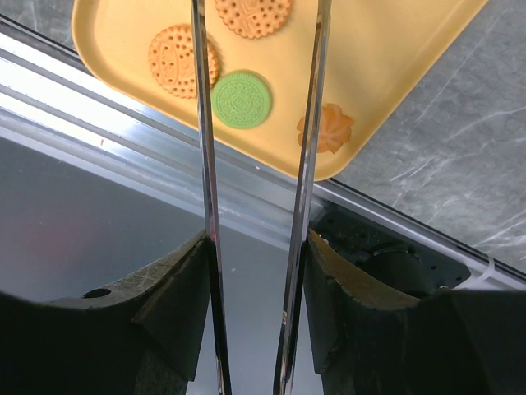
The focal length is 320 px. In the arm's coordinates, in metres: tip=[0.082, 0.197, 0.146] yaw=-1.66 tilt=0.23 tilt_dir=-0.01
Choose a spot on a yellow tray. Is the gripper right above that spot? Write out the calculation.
Yellow tray: pixel (386, 43)
Where the gripper would land: (267, 119)
Error right in the image ≈ 0.083 m
Error up in the image ≈ 0.054 m
Image right, in the arm's axes = (cos(yaw), sin(yaw)) = (cos(-1.66), sin(-1.66)) = (-0.089, -0.996)
Image up, in the arm's axes = (-sin(yaw), cos(yaw)) = (0.996, -0.089)
Move = error right × image right + error up × image up = 0.083 × (-0.089, -0.996) + 0.054 × (0.996, -0.089) = (0.046, -0.087) m
New position = tip + move = (0.082, 0.197) + (0.046, -0.087) = (0.128, 0.110) m
Length of the move = √(0.046² + (-0.087)²) = 0.098 m
Lined up (within 0.02 m)? 0.098 ≥ 0.02, so no
